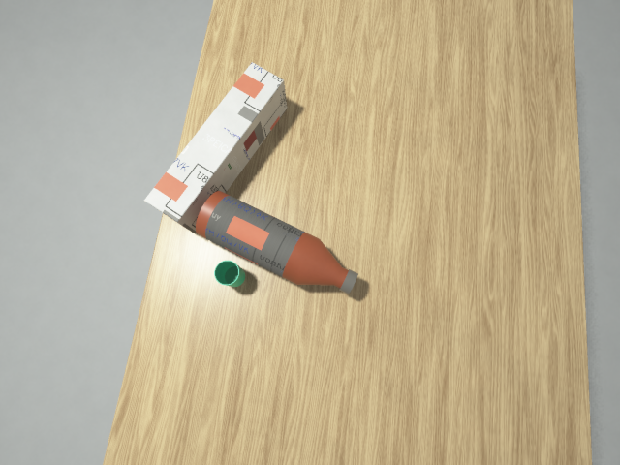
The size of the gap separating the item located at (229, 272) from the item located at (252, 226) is 1.1 cm.
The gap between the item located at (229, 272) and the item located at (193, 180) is 6.9 cm.
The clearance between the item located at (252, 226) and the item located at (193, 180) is 0.9 cm.
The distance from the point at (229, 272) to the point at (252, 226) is 9.2 cm.
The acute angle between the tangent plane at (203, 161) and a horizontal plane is 0 degrees.
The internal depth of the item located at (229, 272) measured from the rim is 4.6 cm.
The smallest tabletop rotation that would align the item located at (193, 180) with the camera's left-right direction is 57 degrees.
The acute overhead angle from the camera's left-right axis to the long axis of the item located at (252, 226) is 26 degrees.
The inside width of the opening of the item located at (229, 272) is 3.0 cm.
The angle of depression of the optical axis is 77 degrees.
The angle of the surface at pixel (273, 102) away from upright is 1 degree.
